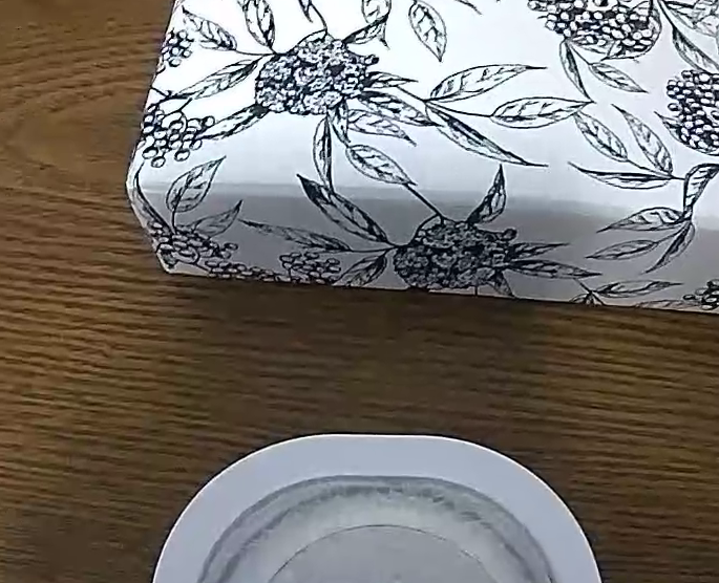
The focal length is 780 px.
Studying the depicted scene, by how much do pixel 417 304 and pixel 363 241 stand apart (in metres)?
0.023

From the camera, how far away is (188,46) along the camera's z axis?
0.160m

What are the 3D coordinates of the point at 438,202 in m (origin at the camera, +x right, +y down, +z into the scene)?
(0.015, -0.017, 0.145)

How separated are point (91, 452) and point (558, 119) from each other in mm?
120

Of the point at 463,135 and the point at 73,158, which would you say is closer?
the point at 463,135

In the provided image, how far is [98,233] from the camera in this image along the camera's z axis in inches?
7.19

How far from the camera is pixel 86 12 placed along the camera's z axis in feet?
0.706

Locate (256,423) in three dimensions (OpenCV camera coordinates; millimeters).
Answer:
(-22, 28, 163)

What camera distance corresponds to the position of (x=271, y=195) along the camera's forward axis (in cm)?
14.7

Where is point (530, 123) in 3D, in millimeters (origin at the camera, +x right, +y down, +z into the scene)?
(33, -34, 150)

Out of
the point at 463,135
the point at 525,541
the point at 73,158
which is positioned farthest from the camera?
the point at 73,158

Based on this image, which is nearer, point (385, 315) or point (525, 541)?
point (525, 541)

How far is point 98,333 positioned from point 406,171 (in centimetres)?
7.9

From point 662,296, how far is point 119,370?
0.401 ft

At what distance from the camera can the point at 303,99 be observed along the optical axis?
0.502 feet

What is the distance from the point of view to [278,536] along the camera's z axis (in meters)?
0.118

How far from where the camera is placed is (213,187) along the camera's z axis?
0.147m

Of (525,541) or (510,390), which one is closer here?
(525,541)

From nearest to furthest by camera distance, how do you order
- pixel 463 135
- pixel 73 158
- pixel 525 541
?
1. pixel 525 541
2. pixel 463 135
3. pixel 73 158

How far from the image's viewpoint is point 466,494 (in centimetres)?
12.2

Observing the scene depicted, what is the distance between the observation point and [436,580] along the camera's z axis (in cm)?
11.5

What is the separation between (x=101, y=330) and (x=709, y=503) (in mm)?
142

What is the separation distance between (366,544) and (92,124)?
0.447ft
